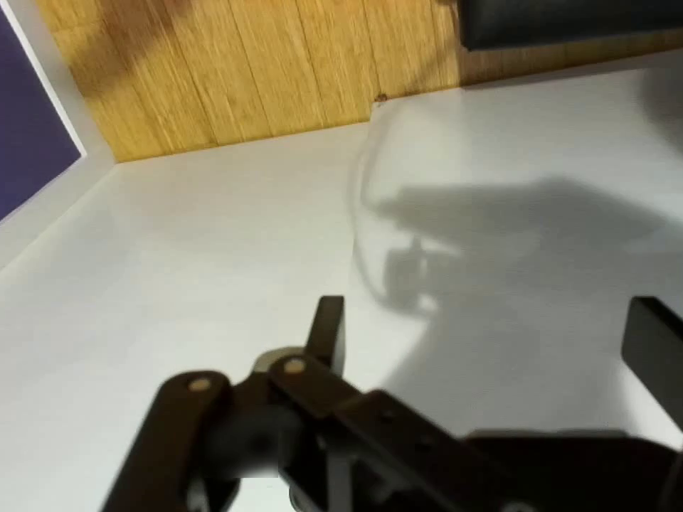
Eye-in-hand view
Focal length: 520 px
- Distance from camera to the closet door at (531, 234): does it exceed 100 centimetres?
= no
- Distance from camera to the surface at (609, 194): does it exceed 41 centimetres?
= yes
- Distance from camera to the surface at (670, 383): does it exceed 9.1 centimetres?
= yes
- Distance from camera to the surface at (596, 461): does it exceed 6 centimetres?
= yes
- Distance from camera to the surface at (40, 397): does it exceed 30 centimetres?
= yes
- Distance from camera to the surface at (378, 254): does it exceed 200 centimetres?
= no
